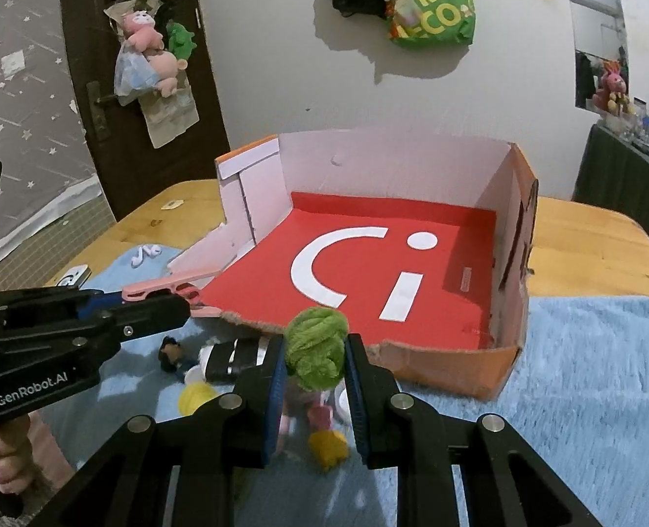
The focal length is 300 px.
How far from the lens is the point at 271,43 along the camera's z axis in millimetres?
1136

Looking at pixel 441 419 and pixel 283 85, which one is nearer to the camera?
pixel 441 419

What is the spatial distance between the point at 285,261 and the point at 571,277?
30.9 centimetres

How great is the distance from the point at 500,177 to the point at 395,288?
161 mm

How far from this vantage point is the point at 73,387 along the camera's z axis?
0.08m

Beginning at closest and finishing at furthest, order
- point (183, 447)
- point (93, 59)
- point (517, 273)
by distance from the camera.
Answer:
point (183, 447)
point (517, 273)
point (93, 59)

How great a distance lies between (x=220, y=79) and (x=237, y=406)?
5.660 ft

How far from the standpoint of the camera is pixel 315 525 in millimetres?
116

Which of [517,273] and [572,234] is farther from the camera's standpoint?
[572,234]

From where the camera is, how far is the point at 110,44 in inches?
29.82

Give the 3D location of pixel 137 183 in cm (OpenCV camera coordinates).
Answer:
(-80.6, -34.9, 109.5)

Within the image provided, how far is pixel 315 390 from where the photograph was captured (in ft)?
0.38

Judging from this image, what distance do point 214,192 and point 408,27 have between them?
0.90 m

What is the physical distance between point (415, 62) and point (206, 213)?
41.28 inches

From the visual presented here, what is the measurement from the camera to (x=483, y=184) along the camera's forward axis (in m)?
0.28

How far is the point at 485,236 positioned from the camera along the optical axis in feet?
0.97

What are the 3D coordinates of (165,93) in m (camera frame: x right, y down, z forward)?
(-0.687, -0.748, 1.036)

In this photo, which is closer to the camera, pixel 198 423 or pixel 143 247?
pixel 198 423

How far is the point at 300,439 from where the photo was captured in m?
0.16

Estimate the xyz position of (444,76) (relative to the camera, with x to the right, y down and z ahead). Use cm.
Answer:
(48.8, -74.9, 97.0)

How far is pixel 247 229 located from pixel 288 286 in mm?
98

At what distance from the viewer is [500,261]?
0.26 m

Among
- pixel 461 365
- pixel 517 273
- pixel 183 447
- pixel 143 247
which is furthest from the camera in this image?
pixel 143 247
